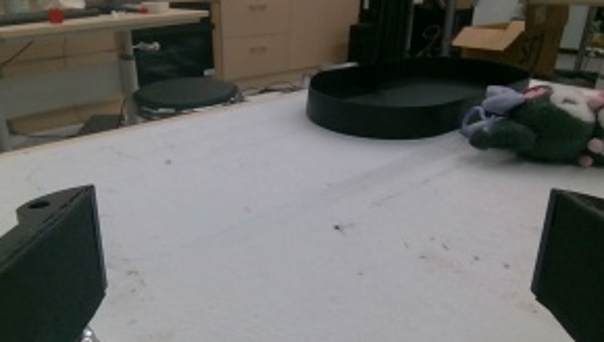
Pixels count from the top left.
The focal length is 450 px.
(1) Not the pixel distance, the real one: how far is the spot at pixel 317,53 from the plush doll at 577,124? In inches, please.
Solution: ~120.6 inches
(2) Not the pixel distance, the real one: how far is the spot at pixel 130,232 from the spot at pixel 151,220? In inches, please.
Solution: ~0.7 inches
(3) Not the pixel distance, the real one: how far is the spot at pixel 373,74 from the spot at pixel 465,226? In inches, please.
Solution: ~12.7 inches
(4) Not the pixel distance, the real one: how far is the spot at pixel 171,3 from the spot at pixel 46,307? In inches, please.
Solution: ~103.3 inches
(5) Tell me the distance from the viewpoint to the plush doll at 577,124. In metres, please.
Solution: ~0.339 metres
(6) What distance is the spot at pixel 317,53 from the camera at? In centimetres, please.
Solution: ~329.2 centimetres
